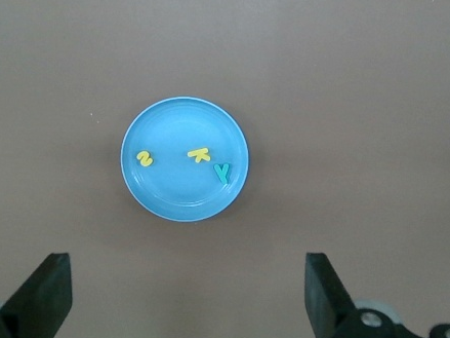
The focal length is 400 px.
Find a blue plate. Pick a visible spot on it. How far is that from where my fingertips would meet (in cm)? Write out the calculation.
Where the fingertips would meet: pixel (189, 261), depth ≈ 16.4 cm
Blue plate: pixel (185, 158), depth ≈ 63.8 cm
Ahead = object depth - fingertip depth = 63.8 - 16.4 = 47.4 cm
Right of the fingertips ≈ -3.7 cm
Down from the fingertips ≈ 1.3 cm
Total distance = √(ahead² + right² + down²) = √(47.4² + (-3.7)² + 1.3²) = 47.6 cm
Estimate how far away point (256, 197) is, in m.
0.651
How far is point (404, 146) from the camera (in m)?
0.638
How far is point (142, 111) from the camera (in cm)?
60.7
